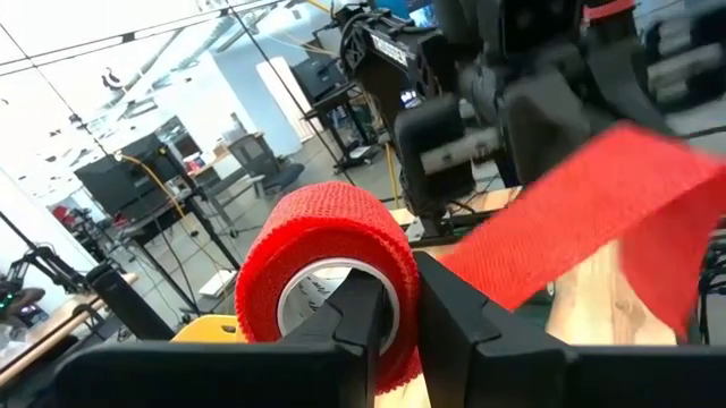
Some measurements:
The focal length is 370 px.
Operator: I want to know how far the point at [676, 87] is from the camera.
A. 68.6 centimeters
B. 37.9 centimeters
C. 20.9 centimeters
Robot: C
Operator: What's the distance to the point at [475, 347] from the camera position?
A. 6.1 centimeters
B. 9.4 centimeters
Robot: A
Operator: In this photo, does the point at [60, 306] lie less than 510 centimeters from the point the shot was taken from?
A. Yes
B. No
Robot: A
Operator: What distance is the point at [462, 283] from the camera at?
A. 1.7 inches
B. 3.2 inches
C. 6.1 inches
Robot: B
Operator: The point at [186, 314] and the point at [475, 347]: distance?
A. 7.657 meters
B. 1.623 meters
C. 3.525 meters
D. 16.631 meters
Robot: C
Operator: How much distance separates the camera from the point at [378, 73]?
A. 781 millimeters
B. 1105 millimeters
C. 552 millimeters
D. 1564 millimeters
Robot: C
